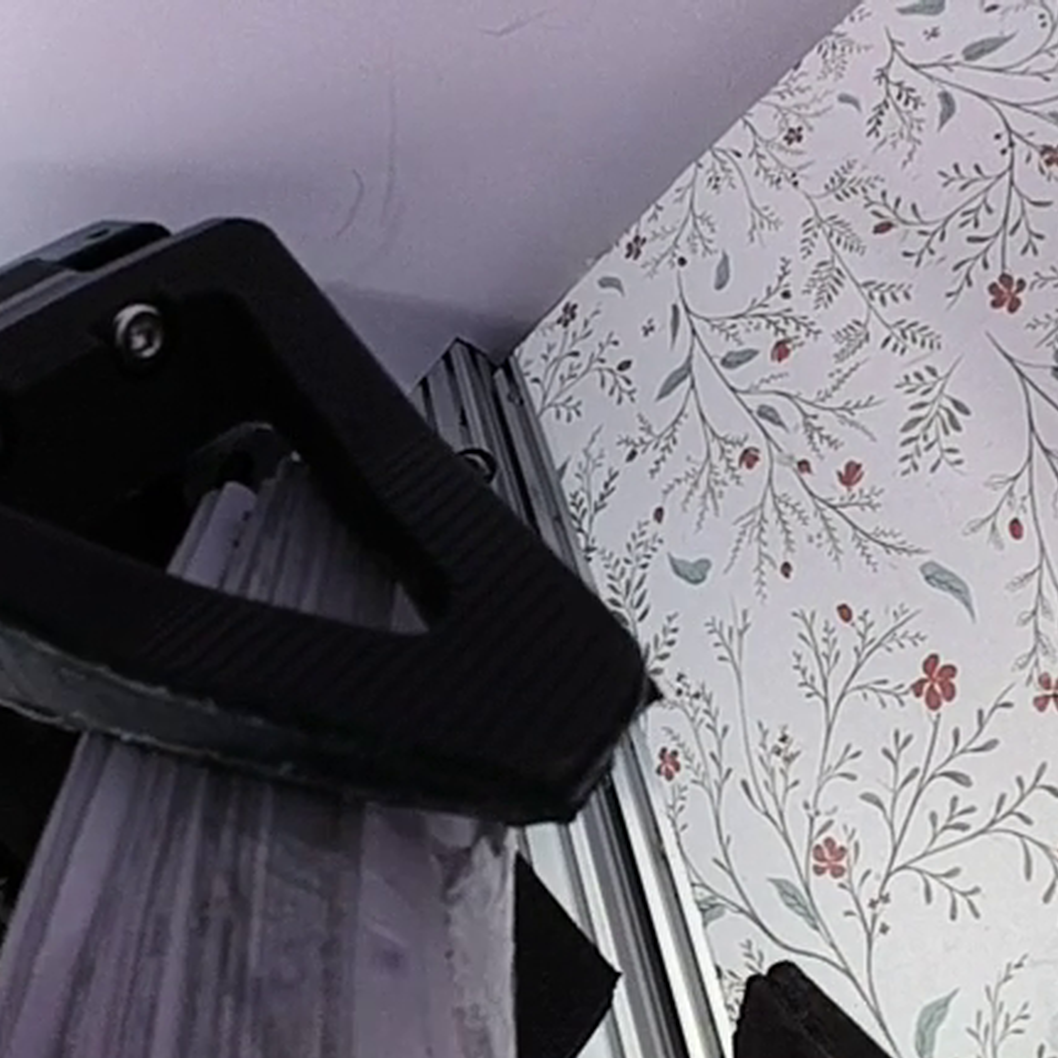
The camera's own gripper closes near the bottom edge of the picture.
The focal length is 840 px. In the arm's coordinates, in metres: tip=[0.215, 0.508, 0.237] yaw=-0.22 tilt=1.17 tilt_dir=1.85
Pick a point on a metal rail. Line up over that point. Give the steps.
Metal rail: pixel (632, 1034)
Where the gripper would land: (508, 1013)
Offset right in the image ≈ -0.174 m (as if seen from straight overhead; perspective puts the point's pixel right of the landing spot)
Offset up in the image ≈ -0.015 m
Image right, in the arm's axes = (cos(yaw), sin(yaw)) = (cos(-0.22), sin(-0.22)) = (0.976, -0.218)
Image up, in the arm's axes = (-sin(yaw), cos(yaw)) = (0.218, 0.976)
Move = offset right · image right + offset up · image up = -0.174 · (0.976, -0.218) + (-0.015) · (0.218, 0.976) = (-0.173, 0.023) m
Target = tip + move = (0.215, 0.508) + (-0.173, 0.023) = (0.042, 0.531) m
Distance to move = √((-0.173)² + 0.023²) = 0.175 m
Already lined up (within 0.02 m)? 0.175 ≥ 0.02, so no
